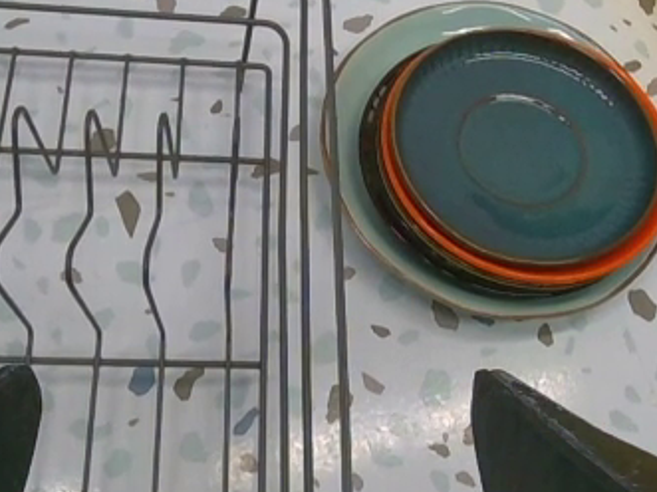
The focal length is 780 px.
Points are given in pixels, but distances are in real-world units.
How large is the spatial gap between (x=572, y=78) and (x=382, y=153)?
0.387ft

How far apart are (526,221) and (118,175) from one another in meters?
0.213

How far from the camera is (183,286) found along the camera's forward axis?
391 millimetres

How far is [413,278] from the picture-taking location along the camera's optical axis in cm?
38.6

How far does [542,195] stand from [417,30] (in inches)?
5.03

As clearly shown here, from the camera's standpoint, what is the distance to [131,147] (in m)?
0.420

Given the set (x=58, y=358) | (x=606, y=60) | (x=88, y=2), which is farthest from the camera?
(x=88, y=2)

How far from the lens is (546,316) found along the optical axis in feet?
1.275

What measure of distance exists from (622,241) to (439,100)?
11.6 cm

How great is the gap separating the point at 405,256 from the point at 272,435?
10.9 cm

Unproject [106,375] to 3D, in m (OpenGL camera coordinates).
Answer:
(-0.107, -0.063, -0.367)

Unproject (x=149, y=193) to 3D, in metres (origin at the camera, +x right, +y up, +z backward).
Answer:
(-0.096, 0.028, -0.410)

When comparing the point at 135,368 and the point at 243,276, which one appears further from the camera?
the point at 243,276

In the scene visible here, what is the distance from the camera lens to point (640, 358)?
1.351 feet

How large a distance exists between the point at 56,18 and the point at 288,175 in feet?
0.551

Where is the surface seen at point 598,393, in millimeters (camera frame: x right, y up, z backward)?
(138, -76, -400)

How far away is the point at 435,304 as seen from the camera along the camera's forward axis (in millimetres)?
407

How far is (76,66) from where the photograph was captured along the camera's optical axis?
43.7 centimetres

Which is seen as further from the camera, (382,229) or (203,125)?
(203,125)

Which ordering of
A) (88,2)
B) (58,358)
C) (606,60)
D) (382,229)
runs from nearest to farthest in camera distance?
1. (58,358)
2. (382,229)
3. (606,60)
4. (88,2)

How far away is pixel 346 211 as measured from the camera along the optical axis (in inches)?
15.66

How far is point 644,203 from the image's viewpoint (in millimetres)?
390

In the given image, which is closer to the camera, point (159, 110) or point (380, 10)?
point (159, 110)
